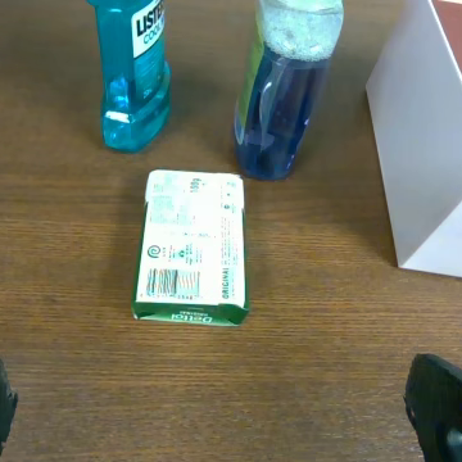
Prompt: What direction, left or right, puts the gripper in line with the teal bottle?
Response: left

Prompt: How deep is the teal bottle relative to the fingertips, in the gripper's pointing direction?
Response: 173 mm

